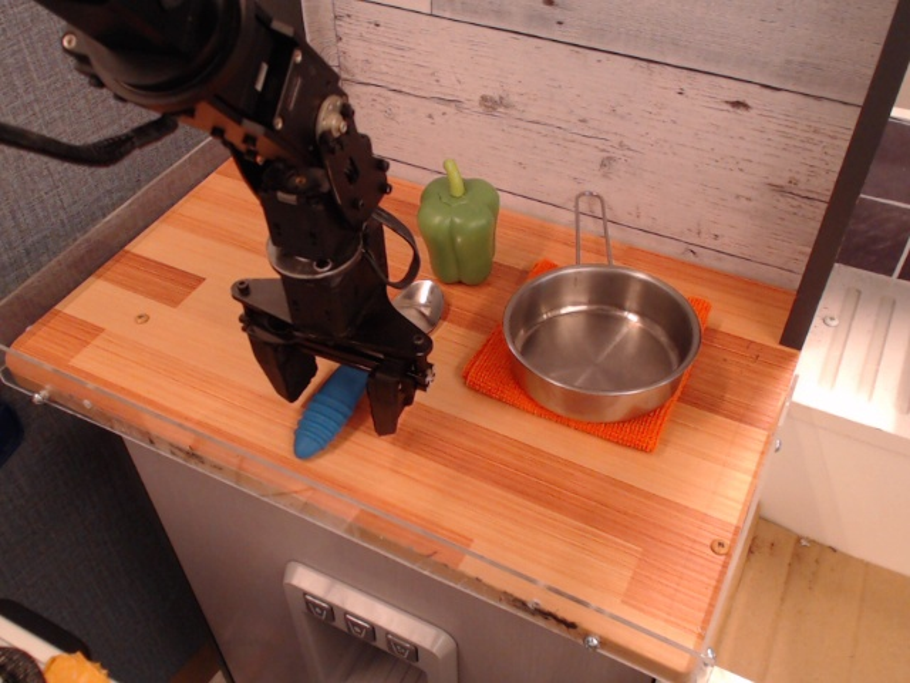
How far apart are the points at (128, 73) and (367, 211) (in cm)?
13.4
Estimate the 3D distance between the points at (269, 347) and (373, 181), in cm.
10.6
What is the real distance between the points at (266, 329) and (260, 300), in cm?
1.5
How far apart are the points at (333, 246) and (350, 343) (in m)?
0.055
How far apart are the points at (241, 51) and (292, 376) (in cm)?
22.9
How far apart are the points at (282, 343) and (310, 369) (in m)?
0.041
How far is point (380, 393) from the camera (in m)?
0.398
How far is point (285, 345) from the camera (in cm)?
42.1
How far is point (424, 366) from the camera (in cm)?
39.3
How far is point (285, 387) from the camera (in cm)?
43.5
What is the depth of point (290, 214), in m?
0.337
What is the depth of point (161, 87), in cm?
23.8
